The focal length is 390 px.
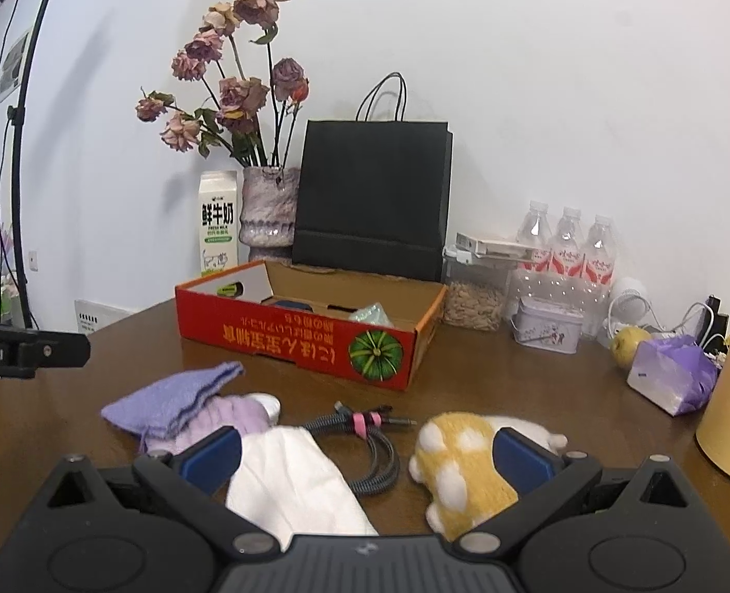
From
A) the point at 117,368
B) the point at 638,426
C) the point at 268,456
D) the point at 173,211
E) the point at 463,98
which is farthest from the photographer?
the point at 173,211

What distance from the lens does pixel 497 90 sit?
0.597 metres

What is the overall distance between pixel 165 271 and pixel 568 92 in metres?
1.008

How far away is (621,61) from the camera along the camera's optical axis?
1.638 feet

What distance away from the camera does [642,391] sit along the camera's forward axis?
0.407 metres

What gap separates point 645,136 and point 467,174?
36.2 centimetres

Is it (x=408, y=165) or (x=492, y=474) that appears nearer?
(x=492, y=474)

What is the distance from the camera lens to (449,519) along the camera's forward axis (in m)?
0.191

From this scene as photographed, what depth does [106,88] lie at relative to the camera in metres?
0.854

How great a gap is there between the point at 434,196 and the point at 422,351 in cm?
25.0

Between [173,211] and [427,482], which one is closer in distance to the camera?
[427,482]

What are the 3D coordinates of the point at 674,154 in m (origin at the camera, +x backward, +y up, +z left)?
(-0.508, 0.287, -0.570)

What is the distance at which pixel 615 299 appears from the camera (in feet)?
1.810

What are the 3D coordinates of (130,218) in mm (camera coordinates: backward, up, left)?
(-925, 236, 655)

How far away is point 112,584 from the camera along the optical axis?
34 mm

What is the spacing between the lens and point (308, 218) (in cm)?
65.4

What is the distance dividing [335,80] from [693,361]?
2.538 feet

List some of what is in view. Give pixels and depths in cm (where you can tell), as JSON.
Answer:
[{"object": "coiled braided cable", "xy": [372, 440]}, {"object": "open red cardboard box", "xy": [294, 342], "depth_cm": 42.4}, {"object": "tin", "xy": [548, 331], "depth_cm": 53.8}, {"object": "purple packet", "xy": [673, 374], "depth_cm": 36.3}, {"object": "pear", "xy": [628, 342], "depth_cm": 46.5}, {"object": "folded purple cloth", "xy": [169, 401], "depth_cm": 25.7}]
